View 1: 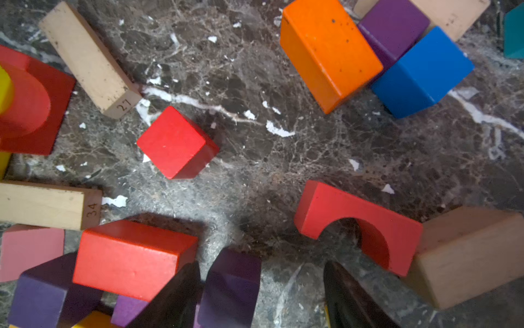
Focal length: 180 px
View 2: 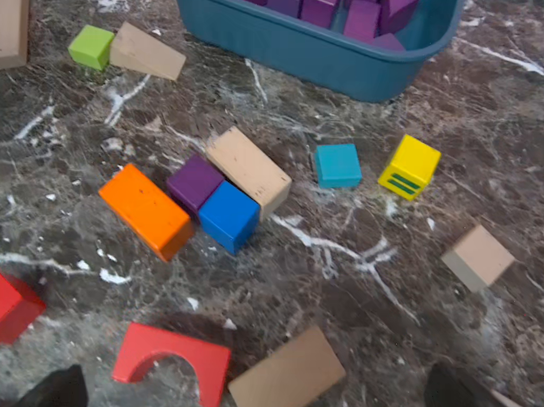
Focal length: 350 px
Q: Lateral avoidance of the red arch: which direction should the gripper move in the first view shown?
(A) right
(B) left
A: B
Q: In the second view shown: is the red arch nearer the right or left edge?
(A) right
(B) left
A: B
